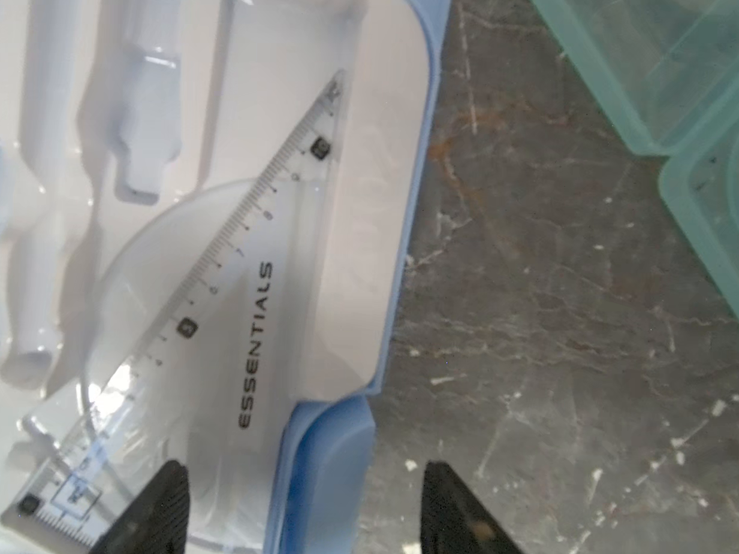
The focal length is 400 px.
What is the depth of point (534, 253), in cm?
11.7
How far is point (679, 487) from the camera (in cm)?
13.9
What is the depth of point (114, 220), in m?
0.081
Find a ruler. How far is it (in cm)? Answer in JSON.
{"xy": [64, 512], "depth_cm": 9.2}
